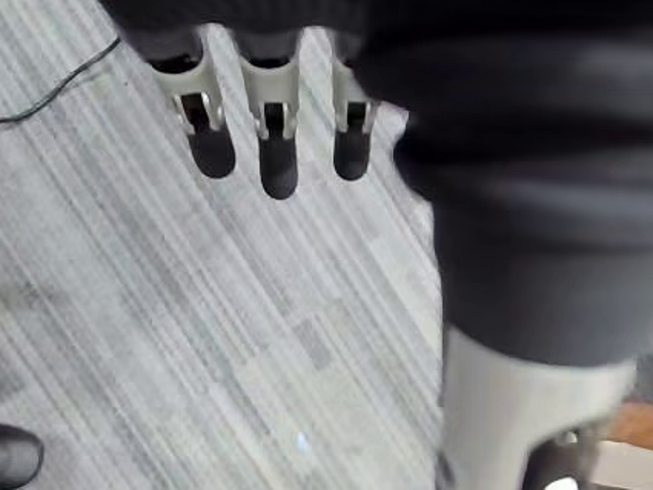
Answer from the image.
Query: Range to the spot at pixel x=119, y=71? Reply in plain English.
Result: The range from the camera to the spot at pixel x=119, y=71 is 24.6 in.
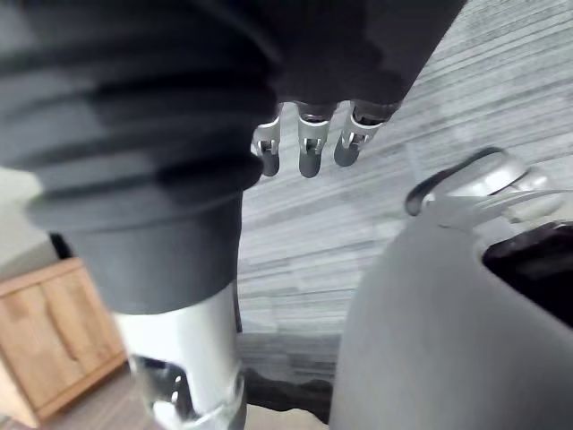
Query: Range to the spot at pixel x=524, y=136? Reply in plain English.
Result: The range from the camera to the spot at pixel x=524, y=136 is 17.7 in.
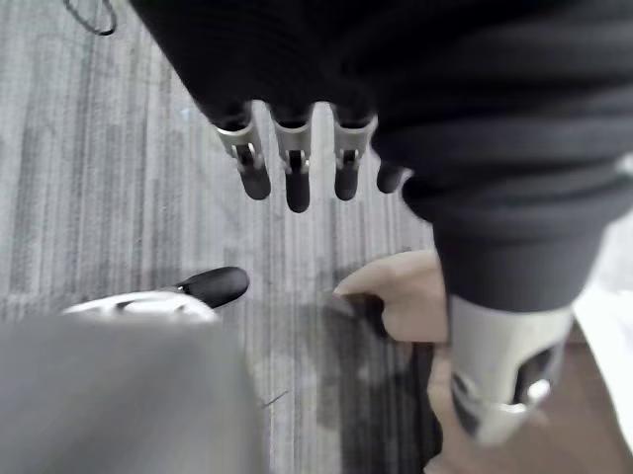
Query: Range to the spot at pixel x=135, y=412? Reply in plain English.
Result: The range from the camera to the spot at pixel x=135, y=412 is 6.2 in.
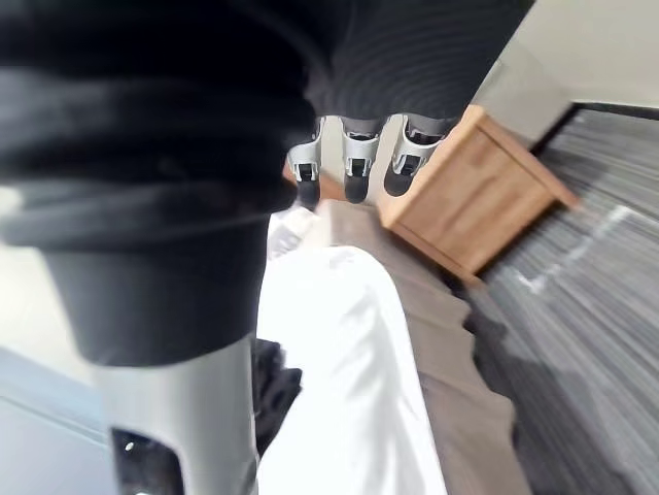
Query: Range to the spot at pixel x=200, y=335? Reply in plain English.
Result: The range from the camera to the spot at pixel x=200, y=335 is 2.4 in.
